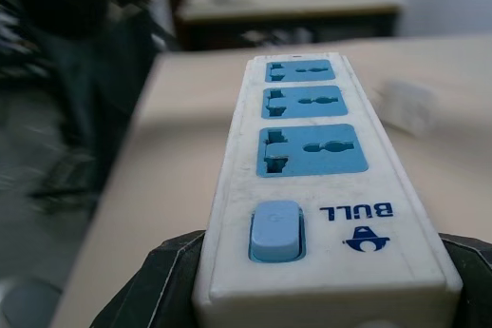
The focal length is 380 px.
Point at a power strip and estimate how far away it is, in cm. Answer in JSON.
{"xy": [326, 263], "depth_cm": 7.4}
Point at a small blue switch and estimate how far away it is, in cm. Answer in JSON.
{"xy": [275, 240], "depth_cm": 7.5}
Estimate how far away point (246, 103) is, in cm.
14.8
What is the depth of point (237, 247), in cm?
7.9
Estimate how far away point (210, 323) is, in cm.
7.2
